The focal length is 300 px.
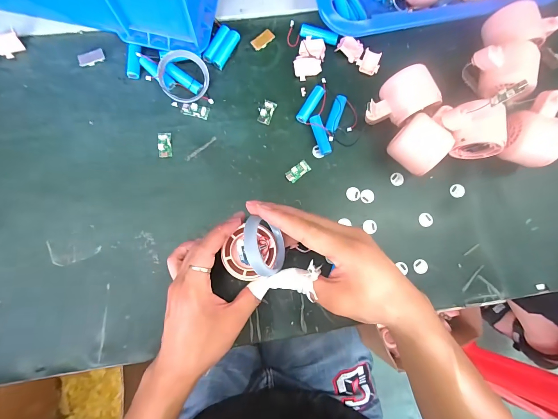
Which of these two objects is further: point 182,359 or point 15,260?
point 15,260

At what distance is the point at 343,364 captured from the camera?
17.02 inches

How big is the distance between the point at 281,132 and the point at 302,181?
6.7 cm

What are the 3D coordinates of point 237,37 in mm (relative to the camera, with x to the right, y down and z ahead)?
(-52, -214, 372)

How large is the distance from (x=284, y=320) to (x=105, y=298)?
0.659 ft

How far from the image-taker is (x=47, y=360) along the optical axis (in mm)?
318

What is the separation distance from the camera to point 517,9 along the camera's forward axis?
353mm

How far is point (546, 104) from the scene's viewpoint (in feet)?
1.092

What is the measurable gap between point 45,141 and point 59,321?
0.204 meters

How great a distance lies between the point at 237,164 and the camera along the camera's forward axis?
363 millimetres

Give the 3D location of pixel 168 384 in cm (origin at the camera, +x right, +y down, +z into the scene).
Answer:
(-10.1, 15.9, 27.1)

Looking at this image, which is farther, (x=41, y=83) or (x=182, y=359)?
(x=41, y=83)

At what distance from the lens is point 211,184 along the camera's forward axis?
358mm

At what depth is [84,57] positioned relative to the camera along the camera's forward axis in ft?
1.181

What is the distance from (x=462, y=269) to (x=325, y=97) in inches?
10.42

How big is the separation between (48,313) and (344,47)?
1.530 feet

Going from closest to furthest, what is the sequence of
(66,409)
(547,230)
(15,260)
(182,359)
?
1. (182,359)
2. (15,260)
3. (547,230)
4. (66,409)

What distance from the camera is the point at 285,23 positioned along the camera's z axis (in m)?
0.385

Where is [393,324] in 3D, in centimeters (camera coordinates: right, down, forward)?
(10.0, 10.0, 25.9)

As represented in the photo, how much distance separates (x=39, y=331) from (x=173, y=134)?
0.259m

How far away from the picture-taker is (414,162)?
1.111ft

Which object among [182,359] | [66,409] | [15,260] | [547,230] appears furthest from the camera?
[66,409]
